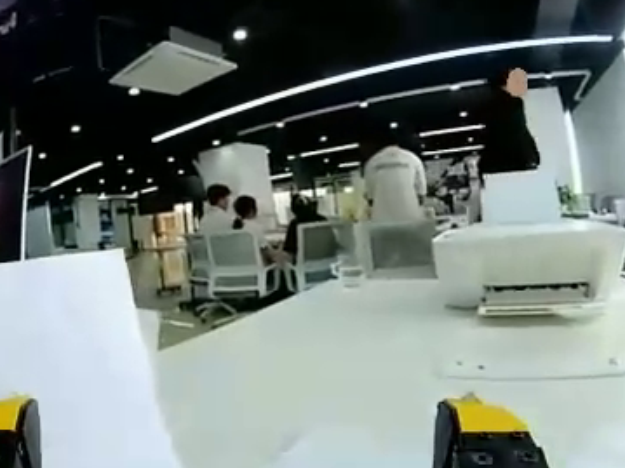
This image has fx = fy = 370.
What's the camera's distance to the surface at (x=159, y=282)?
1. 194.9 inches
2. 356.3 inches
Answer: 1. 194.9 inches
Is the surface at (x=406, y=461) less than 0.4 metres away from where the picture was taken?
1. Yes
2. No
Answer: 1. Yes
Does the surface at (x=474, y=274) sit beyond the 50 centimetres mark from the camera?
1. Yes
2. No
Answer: 1. Yes
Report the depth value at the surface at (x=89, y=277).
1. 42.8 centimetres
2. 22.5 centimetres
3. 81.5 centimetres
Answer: 2. 22.5 centimetres
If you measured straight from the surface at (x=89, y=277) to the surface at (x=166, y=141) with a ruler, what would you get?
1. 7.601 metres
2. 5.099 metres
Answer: 2. 5.099 metres
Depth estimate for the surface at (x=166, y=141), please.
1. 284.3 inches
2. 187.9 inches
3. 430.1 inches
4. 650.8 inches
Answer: 2. 187.9 inches
